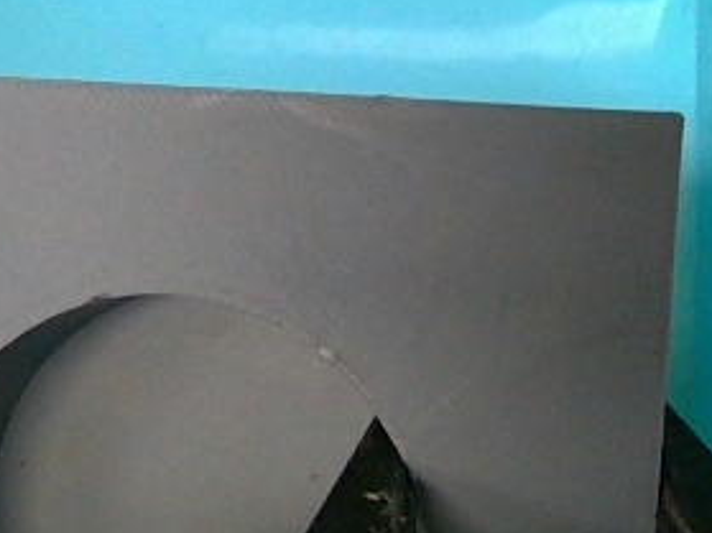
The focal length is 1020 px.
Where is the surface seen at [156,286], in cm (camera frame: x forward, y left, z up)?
(9.2, 1.8, -0.2)

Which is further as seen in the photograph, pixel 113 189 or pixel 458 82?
pixel 458 82

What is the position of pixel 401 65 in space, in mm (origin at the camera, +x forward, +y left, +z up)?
(274, -13, 55)

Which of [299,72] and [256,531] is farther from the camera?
[299,72]

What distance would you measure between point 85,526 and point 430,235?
4.8cm

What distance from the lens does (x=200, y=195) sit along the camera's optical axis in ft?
0.297

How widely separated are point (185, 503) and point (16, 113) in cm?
4.1

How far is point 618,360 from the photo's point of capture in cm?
8.4

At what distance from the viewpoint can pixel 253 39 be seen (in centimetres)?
28.4

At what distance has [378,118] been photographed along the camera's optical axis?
0.286 ft

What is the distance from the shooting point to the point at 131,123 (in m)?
0.091

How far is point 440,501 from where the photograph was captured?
87 mm

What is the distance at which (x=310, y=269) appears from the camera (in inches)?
3.49

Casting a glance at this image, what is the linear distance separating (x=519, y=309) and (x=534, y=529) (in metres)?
0.018

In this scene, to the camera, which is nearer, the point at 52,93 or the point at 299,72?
the point at 52,93

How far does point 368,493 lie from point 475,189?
2.6 cm

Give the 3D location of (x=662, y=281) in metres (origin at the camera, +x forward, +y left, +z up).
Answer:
(0.083, -0.025, -0.001)

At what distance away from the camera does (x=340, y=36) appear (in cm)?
28.0

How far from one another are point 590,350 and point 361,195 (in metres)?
0.023

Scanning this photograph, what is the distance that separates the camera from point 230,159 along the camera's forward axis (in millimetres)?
90
